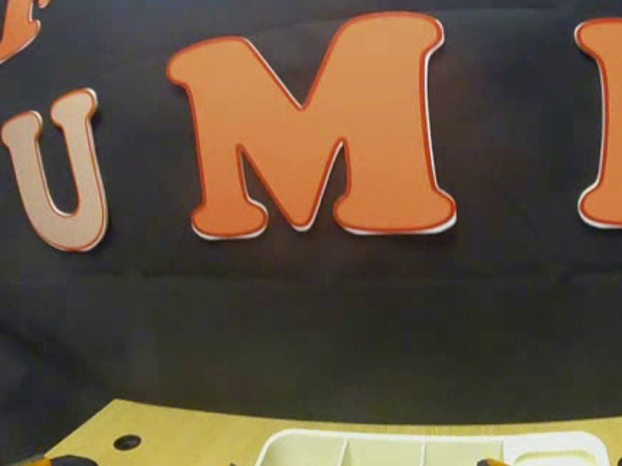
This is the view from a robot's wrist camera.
**Question:** Between pixel (288,134) and pixel (511,108), what's closest to the camera?
**Answer:** pixel (511,108)

**Question:** How far does the camera sit from pixel (565,380)? Give it in cm.
**Answer:** 55.4

**Question:** Depth of pixel (246,75) from the viewer? Give it in cm.
**Answer:** 58.7

**Question:** Estimate the distance that separates pixel (511,108) and pixel (425,137). Give it in cm.
**Answer:** 11.4

**Question:** What's the camera depth reading for pixel (490,13)? Give it in cm.
**Answer:** 48.0

